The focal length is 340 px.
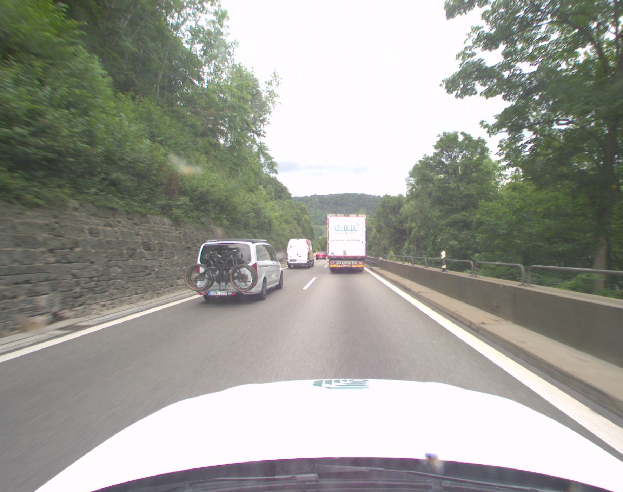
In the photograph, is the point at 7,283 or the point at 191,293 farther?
the point at 191,293

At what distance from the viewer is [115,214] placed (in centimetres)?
1065

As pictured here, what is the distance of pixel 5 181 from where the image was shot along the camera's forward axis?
7300 mm

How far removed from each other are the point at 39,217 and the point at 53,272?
4.14ft

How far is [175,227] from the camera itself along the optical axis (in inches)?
567

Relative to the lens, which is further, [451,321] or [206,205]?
[206,205]

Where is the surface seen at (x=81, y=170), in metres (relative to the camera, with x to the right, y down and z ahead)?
(-6.24, -2.03, 9.89)

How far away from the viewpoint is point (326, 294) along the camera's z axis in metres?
11.9

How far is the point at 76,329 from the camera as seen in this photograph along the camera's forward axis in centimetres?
718

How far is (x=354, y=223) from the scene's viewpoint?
71.1ft

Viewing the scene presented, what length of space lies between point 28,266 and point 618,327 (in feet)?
32.6

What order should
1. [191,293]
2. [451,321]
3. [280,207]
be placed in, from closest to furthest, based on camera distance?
[451,321] → [191,293] → [280,207]

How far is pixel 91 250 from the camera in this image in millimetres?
9236

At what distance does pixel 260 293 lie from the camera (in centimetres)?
1027

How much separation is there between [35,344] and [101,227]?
463 centimetres

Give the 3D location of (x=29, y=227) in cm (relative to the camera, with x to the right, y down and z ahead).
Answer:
(-590, -37, 768)

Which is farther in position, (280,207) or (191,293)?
(280,207)

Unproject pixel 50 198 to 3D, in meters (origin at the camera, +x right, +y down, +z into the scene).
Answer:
(-5.93, -1.07, 8.31)

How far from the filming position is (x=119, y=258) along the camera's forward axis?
33.5 feet

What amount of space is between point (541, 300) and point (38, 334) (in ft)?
29.4

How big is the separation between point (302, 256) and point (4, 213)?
21.5m

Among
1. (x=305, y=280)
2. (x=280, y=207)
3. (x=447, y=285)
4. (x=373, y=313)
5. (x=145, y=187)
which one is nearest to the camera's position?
(x=373, y=313)

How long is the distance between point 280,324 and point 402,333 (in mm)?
2541
